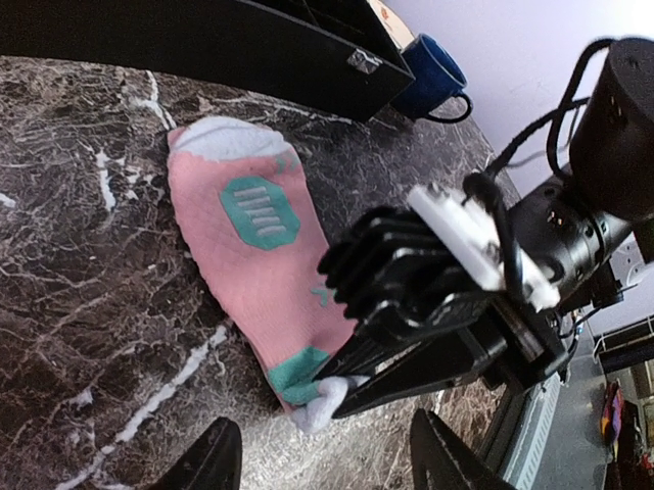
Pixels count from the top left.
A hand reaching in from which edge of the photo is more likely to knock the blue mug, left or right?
right

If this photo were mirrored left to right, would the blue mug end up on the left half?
yes

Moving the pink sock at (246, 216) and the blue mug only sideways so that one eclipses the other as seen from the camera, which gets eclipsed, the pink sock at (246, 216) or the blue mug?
the blue mug

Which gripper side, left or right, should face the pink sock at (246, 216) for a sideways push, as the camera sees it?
left

